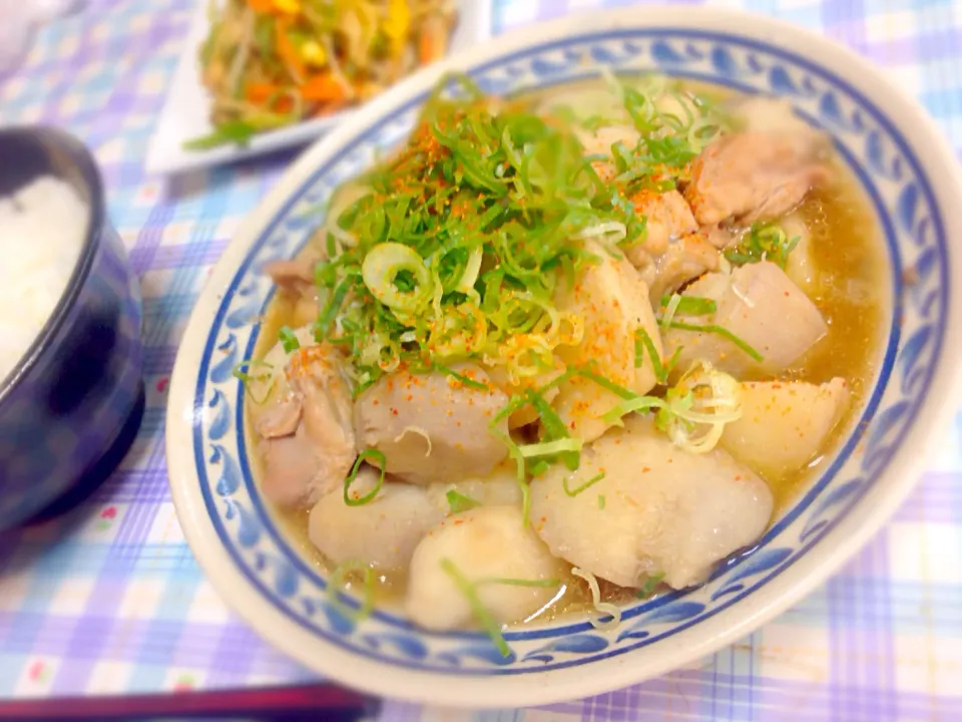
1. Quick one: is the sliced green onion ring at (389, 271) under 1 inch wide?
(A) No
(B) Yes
(B) Yes
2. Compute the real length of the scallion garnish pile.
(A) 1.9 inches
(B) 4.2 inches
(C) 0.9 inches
(B) 4.2 inches
